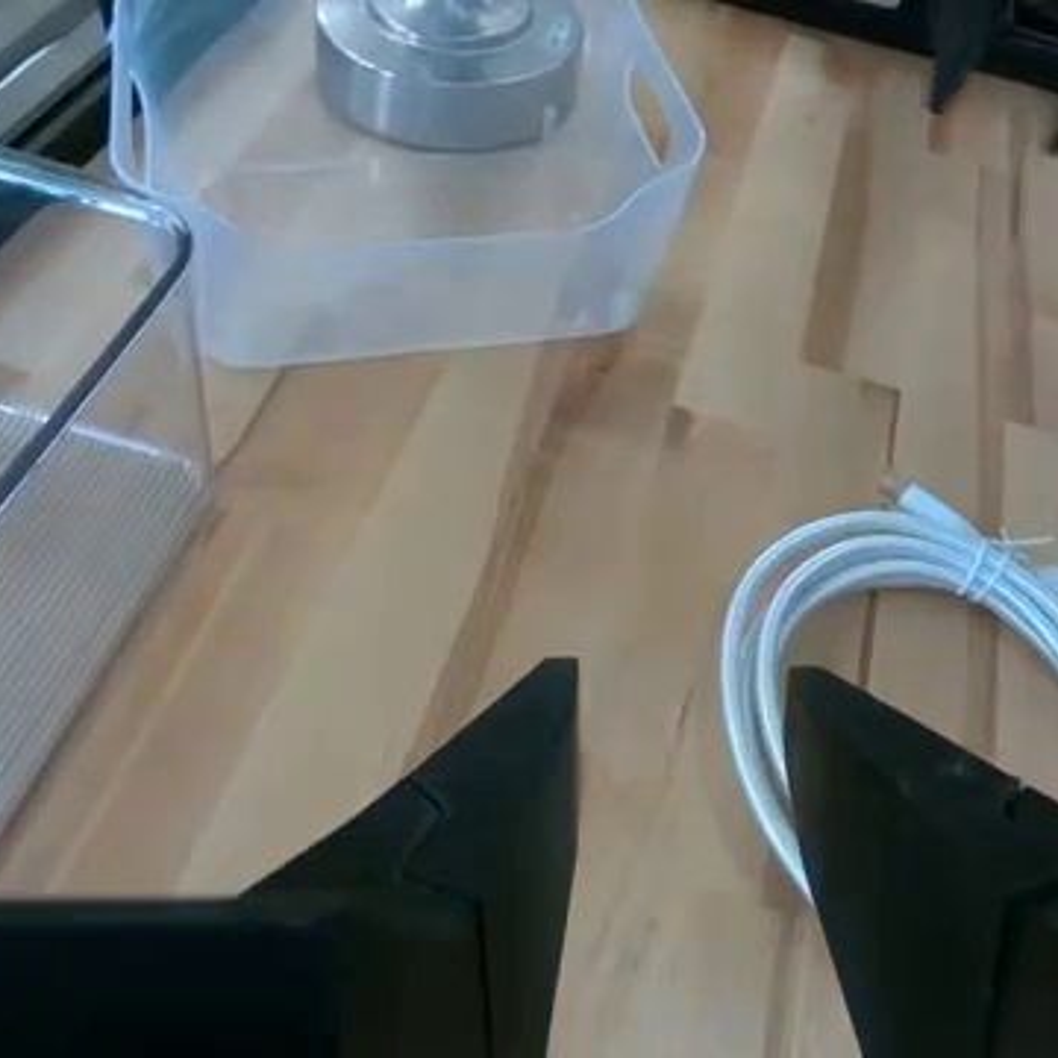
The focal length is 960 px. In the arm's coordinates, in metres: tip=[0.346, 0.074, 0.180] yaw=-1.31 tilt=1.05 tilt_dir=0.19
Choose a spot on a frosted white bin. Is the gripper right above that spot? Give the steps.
Frosted white bin: at (386, 248)
Spot straight below the gripper: (561, 1039)
Error right in the image: about -0.072 m
Error up in the image: about 0.233 m
Image right, in the arm's axes = (cos(yaw), sin(yaw)) = (cos(-1.31), sin(-1.31)) = (0.258, -0.966)
Image up, in the arm's axes = (-sin(yaw), cos(yaw)) = (0.966, 0.258)
Move = error right * image right + error up * image up = -0.072 * (0.258, -0.966) + 0.233 * (0.966, 0.258) = (0.207, 0.130) m
Target = tip + move = (0.346, 0.074) + (0.207, 0.130) = (0.553, 0.204) m
Distance to move = sqrt(0.207^2 + 0.130^2) = 0.244 m
Lined up (within 0.02 m)? 0.244 >= 0.02, so no
